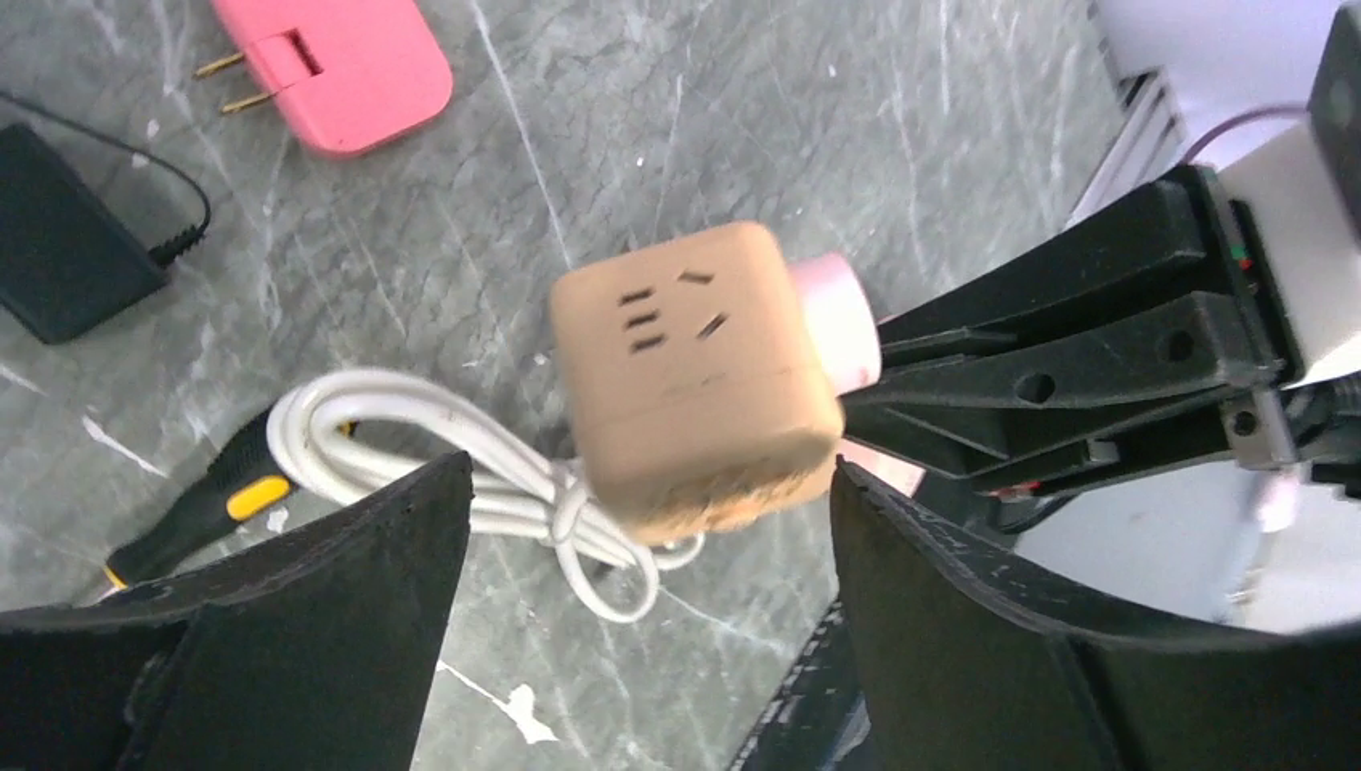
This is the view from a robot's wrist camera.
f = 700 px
1. If the arm must grab whichever item is horizontally nearer the right edge of the image, which does it take, the plug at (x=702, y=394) or the black adapter?
the plug
2. Sweeping upward from the bottom border of the picture, would the plug be reached after the black adapter?
no
3. To help someone find the plug, should I tell them to look right of the black adapter in the image?
yes
